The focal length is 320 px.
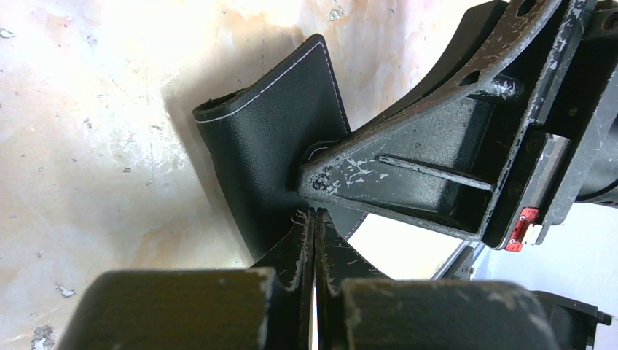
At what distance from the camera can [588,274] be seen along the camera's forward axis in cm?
56.1

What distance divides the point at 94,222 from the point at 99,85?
0.041 metres

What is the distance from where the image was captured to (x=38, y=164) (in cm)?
8.3

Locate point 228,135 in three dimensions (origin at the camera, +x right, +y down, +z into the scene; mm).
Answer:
(-29, -13, 107)

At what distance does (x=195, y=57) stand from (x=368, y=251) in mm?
176

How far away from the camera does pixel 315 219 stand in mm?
127

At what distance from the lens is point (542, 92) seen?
11.6 centimetres

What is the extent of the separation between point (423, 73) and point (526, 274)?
601 millimetres

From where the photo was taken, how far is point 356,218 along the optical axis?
17.3 cm

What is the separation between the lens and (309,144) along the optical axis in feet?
0.452

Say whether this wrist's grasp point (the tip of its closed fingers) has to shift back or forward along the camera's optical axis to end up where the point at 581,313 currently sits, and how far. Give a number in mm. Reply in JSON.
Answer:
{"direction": "forward", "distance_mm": 154}

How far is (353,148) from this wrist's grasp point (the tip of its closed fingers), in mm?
40

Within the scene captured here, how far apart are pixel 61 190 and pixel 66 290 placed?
0.031 meters

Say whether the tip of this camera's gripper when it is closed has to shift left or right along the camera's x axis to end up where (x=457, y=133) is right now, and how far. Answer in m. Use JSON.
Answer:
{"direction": "right", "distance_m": 0.060}

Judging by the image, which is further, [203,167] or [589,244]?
[589,244]

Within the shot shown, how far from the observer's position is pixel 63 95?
0.084m

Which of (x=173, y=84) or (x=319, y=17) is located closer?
(x=173, y=84)

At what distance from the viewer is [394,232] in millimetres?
256

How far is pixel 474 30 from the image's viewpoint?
141 mm

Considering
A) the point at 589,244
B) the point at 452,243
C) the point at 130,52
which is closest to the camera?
the point at 130,52

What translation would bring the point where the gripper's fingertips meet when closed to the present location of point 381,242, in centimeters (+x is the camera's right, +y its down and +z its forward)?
(5.2, 3.3, 9.4)

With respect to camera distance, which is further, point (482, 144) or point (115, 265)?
point (482, 144)

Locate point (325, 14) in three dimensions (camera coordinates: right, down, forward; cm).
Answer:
(0.5, -7.6, 14.8)

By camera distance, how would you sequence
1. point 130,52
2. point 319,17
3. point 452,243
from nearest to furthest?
point 130,52, point 319,17, point 452,243

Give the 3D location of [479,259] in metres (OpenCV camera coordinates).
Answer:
(0.273, 0.139, 0.516)

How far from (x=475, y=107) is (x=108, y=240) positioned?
0.144m

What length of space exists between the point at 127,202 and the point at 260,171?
0.045 m
